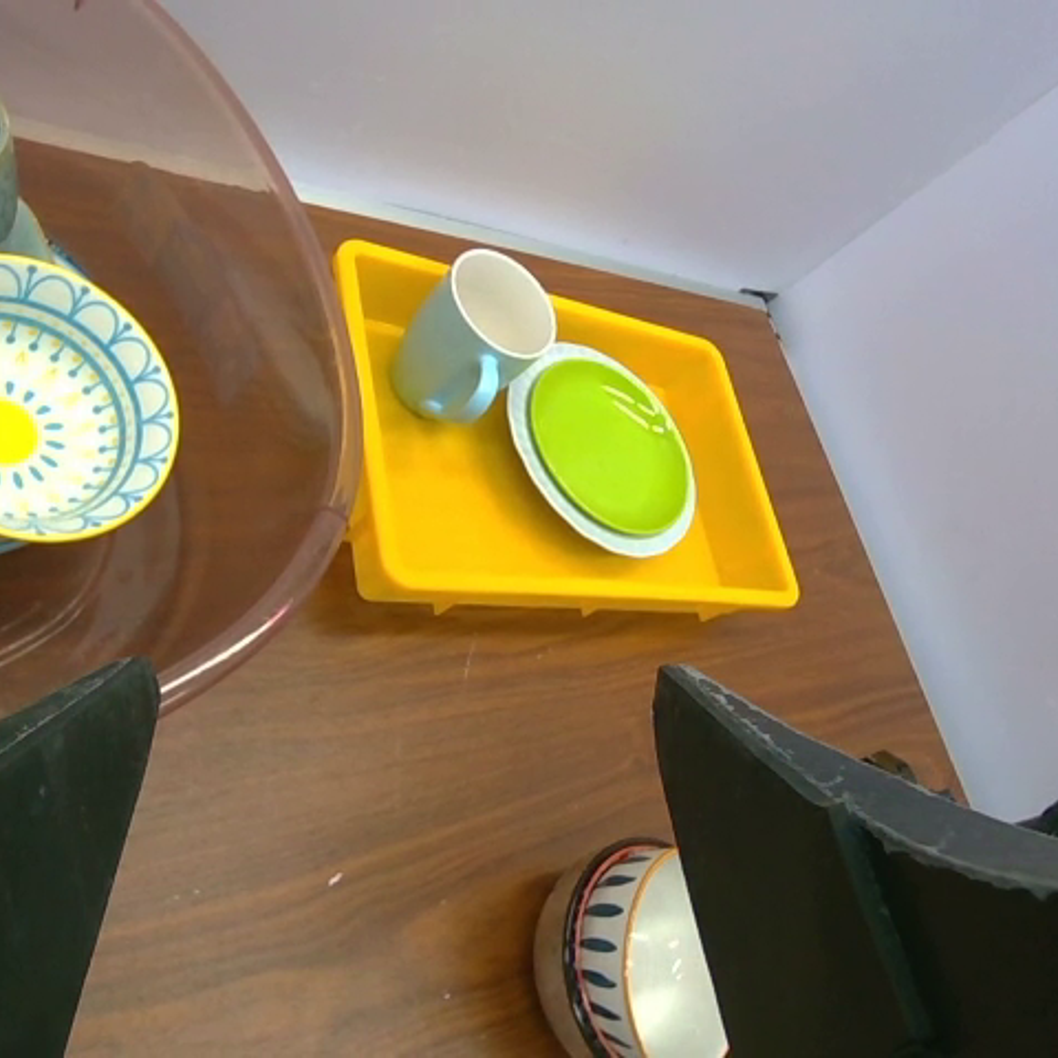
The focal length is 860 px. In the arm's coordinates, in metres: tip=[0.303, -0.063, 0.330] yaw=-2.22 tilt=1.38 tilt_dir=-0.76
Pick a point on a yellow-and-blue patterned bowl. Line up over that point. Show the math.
Yellow-and-blue patterned bowl: at (20, 395)
Spot straight below the gripper: (77, 885)
Gap right in the picture ≈ -0.076 m
Gap up in the picture ≈ 0.192 m
Picture right, in the arm's axes = (cos(yaw), sin(yaw)) = (cos(-2.22), sin(-2.22)) = (-0.605, -0.797)
Picture up, in the arm's axes = (-sin(yaw), cos(yaw)) = (0.797, -0.605)
Move = gap right × picture right + gap up × picture up = -0.076 × (-0.605, -0.797) + 0.192 × (0.797, -0.605) = (0.199, -0.056) m
Goal = tip + move = (0.303, -0.063) + (0.199, -0.056) = (0.502, -0.119) m
Distance to move = √(0.199² + (-0.056)²) = 0.207 m
Already lined up (within 0.02 m)? 0.207 ≥ 0.02, so no
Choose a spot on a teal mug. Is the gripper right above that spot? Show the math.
Teal mug: at (486, 320)
Spot straight below the gripper: (77, 885)
Gap right in the picture ≈ 0.172 m
Gap up in the picture ≈ 0.347 m
Picture right, in the arm's axes = (cos(yaw), sin(yaw)) = (cos(-2.22), sin(-2.22)) = (-0.605, -0.797)
Picture up, in the arm's axes = (-sin(yaw), cos(yaw)) = (0.797, -0.605)
Move = gap right × picture right + gap up × picture up = 0.172 × (-0.605, -0.797) + 0.347 × (0.797, -0.605) = (0.172, -0.347) m
Goal = tip + move = (0.303, -0.063) + (0.172, -0.347) = (0.475, -0.410) m
Distance to move = √(0.172² + (-0.347)²) = 0.387 m
Lined up (within 0.02 m)? 0.387 ≥ 0.02, so no
